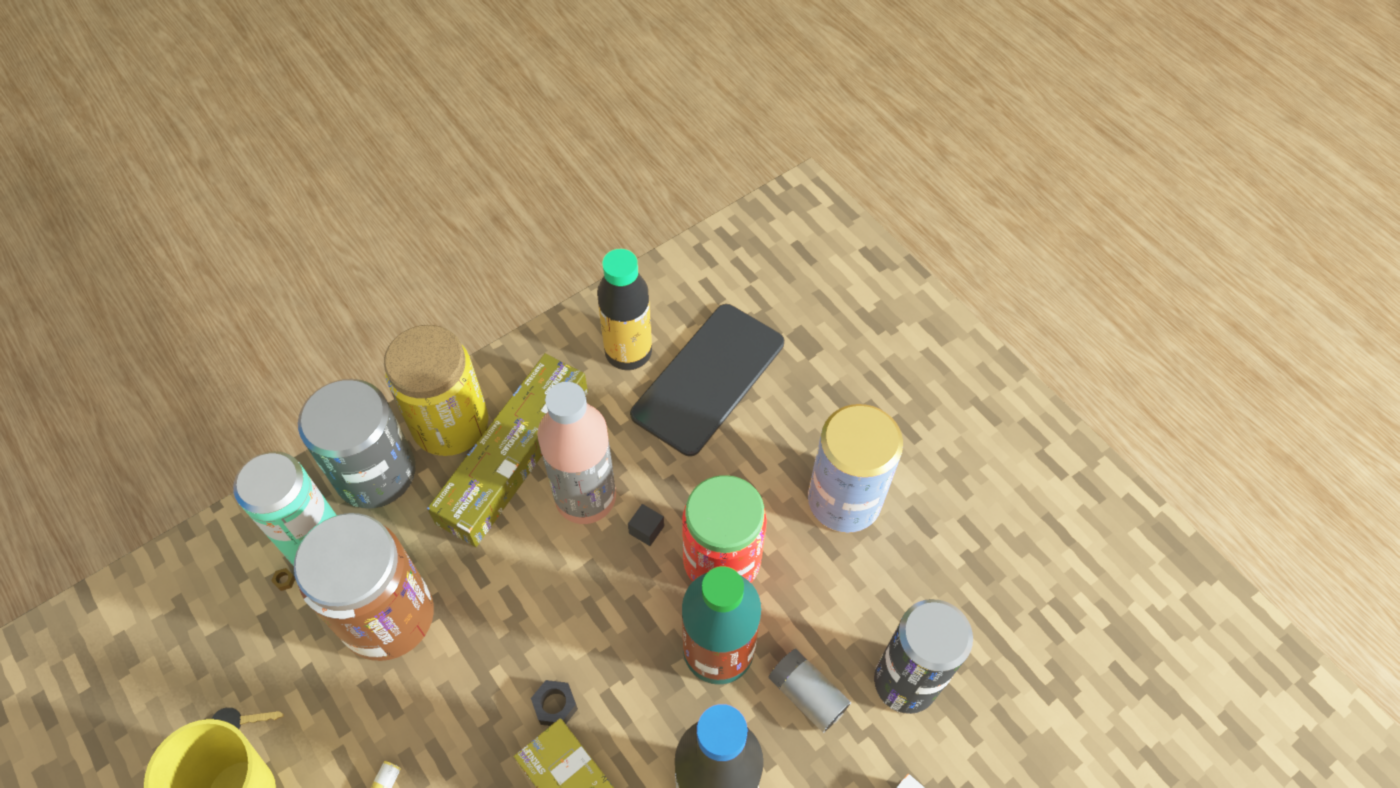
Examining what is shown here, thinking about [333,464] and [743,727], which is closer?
[743,727]

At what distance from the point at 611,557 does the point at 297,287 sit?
4.910 feet

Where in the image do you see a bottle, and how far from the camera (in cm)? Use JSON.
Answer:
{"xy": [624, 311], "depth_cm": 96.2}

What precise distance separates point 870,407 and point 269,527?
486mm

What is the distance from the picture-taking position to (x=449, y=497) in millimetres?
941

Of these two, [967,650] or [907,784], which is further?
[907,784]

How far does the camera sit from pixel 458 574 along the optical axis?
94.5cm

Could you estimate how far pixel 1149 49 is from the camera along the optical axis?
2.558 metres

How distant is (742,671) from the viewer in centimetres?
88.9

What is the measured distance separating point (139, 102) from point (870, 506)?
221.0cm

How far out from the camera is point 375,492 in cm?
94.6

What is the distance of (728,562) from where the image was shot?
866 millimetres

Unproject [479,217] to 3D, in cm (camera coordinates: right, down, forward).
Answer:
(-46.4, -37.1, 229.9)

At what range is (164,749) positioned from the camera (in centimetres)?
79.2

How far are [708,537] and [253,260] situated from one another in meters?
1.713

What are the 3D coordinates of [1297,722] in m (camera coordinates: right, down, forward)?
(0.485, 0.266, 0.887)

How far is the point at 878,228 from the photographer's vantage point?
113.5 cm

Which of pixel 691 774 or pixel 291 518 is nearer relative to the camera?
pixel 691 774
